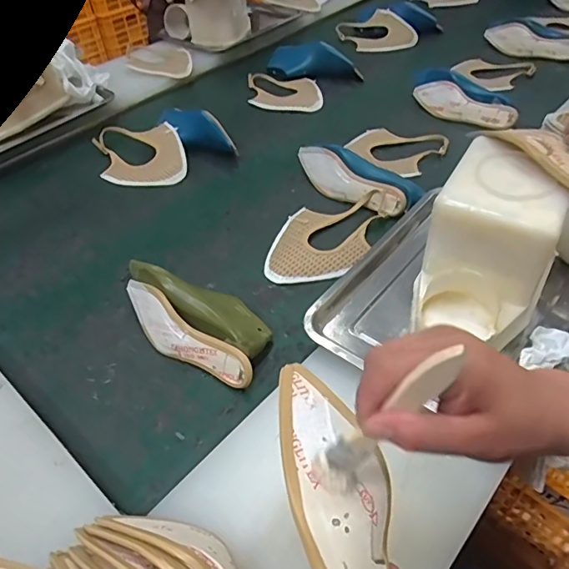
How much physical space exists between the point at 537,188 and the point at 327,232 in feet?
1.26

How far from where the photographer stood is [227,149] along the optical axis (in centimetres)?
101.6

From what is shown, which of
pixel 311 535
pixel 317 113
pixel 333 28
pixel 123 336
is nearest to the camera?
pixel 311 535

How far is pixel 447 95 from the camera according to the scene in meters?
1.12

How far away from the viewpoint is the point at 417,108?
47.00 inches

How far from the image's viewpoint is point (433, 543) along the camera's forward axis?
45.2 centimetres

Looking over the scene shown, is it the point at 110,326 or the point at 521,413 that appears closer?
the point at 521,413

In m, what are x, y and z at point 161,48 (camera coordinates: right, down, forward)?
(-0.367, -0.702, 1.430)

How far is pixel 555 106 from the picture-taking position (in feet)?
3.94

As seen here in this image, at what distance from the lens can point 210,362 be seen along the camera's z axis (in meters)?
0.64

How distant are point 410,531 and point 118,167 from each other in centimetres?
90.4

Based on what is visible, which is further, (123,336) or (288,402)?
(123,336)

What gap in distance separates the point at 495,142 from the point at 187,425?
0.51 meters

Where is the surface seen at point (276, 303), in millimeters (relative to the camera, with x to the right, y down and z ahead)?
(-12, 29, 735)

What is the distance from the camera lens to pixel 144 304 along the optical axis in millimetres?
700

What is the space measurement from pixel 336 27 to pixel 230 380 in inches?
55.04

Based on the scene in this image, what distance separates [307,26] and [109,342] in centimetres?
131.9

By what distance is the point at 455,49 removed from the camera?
1459 millimetres

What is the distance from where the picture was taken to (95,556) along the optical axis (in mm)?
409

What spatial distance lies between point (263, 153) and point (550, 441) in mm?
893

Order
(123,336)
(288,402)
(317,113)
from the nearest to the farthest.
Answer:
(288,402), (123,336), (317,113)

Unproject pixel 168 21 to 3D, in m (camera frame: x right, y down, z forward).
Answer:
(-0.359, -0.811, 1.478)

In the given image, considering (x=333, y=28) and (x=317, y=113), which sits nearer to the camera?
(x=317, y=113)
